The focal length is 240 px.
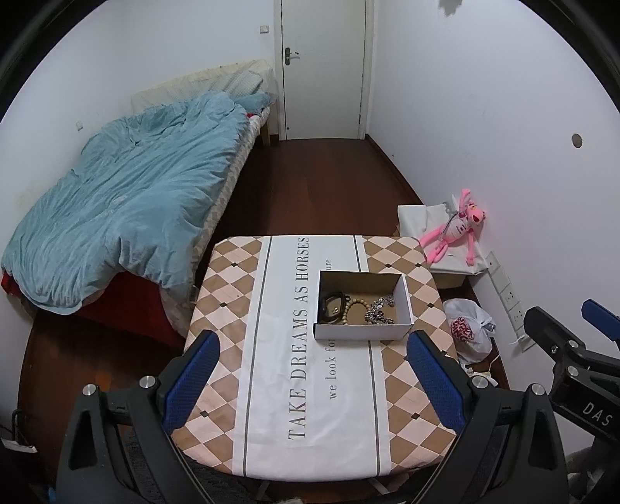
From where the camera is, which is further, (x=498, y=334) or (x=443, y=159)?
(x=443, y=159)

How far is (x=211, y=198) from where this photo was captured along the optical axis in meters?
0.690

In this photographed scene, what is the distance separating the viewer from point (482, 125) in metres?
0.692

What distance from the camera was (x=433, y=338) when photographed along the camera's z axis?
0.436 meters

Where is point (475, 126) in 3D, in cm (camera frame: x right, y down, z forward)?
(72.5, -61.0, 73.6)

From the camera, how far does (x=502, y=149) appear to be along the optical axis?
623 millimetres

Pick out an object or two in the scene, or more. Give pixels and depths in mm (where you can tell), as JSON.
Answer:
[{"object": "white plastic bag", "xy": [467, 326], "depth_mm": 707}, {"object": "pink plush toy", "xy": [453, 233], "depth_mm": 914}, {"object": "silver chain", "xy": [380, 310]}, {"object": "open cardboard box", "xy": [362, 332], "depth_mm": 411}, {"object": "wooden bead bracelet", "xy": [355, 310]}, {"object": "closed door", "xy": [324, 70], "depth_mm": 1724}]

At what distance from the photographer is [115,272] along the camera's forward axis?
44.7 centimetres

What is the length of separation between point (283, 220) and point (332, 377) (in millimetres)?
1118

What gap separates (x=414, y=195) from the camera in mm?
1494

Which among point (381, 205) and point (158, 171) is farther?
point (381, 205)

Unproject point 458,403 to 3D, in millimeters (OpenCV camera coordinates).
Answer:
(51, 49, 61)

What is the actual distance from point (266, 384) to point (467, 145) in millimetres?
1197

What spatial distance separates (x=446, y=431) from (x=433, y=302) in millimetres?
292

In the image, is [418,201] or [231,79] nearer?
[418,201]

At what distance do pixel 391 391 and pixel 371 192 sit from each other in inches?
58.03

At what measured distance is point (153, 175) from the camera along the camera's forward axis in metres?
0.722

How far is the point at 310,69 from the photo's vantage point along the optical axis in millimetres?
1713
